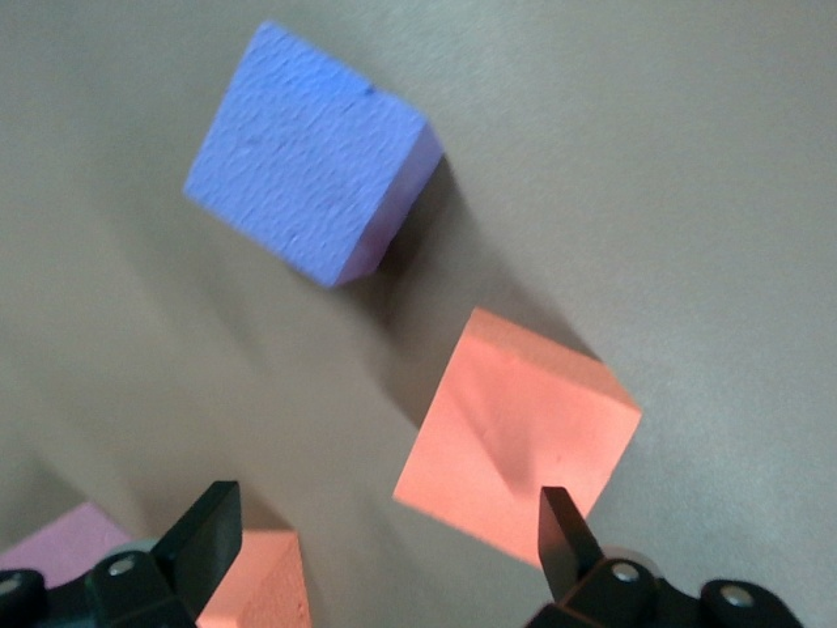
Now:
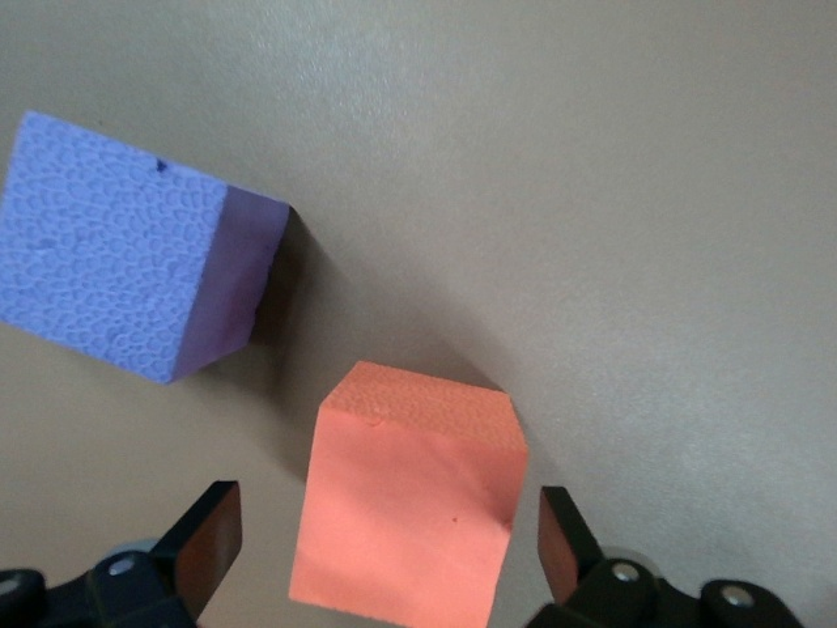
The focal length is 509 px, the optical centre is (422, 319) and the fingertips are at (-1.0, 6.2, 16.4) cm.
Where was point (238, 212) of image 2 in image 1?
[420, 146]
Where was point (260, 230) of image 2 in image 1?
[422, 168]
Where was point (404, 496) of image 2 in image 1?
[518, 430]
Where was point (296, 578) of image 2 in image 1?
[404, 479]
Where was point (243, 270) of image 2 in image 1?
[401, 201]
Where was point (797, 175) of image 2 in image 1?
out of view
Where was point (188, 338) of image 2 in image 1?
[355, 251]
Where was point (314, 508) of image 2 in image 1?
[434, 421]
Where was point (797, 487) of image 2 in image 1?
out of view
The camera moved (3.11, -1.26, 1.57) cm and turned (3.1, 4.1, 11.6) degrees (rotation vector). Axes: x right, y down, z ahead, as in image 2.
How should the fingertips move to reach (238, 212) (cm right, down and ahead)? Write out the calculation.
In image 1: (420, 146)
Lens distortion: small
Without the rotation = (420, 146) rotated by (-3.1, -4.1, -11.6) degrees = (352, 183)
Parallax in x = 352 − 238 = 114 px
Pixels from centre = 352 − 422 = -70 px
Depth = (focal length × move right − pixels from centre × move ahead) ÷ parallax = (509 × 3.11 − (-70) × 1.57) ÷ 114 = (1582.99 − (-109.9)) ÷ 114 = 1692.89 ÷ 114 = 14.8 cm
Right of the camera = (x − centre x) × depth ÷ focal length = (238 − 422) × 14.8 ÷ 509 = -5.4 cm
Down from the camera = (y − centre y) × depth ÷ focal length = (212 − 319) × 14.8 ÷ 509 = -3.1 cm
Offset = (right, down, depth) − fingertips = (-5.4, -3.1, 14.8) − (-1.0, 6.2, 16.4) = (-4.4, -9.3, -1.6) cm
Would closing now pinch that exact spot? no
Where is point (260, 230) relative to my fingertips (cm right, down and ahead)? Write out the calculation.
In image 1: (422, 168)
Lens distortion: small
Without the rotation = (422, 168) rotated by (-3.1, -4.1, -11.6) degrees = (359, 203)
Parallax in x = 359 − 260 = 99 px
Pixels from centre = 359 − 422 = -63 px
Depth = (focal length × move right − pixels from centre × move ahead) ÷ parallax = (509 × 3.11 − (-63) × 1.57) ÷ 99 = (1582.99 − (-98.91)) ÷ 99 = 1681.9 ÷ 99 = 17.0 cm
Right of the camera = (x − centre x) × depth ÷ focal length = (260 − 422) × 17.0 ÷ 509 = -5.4 cm
Down from the camera = (y − centre y) × depth ÷ focal length = (230 − 319) × 17.0 ÷ 509 = -3.0 cm
Offset = (right, down, depth) − fingertips = (-5.4, -3.0, 17.0) − (-1.0, 6.2, 16.4) = (-4.4, -9.2, 0.6) cm
Would closing now pinch that exact spot? no
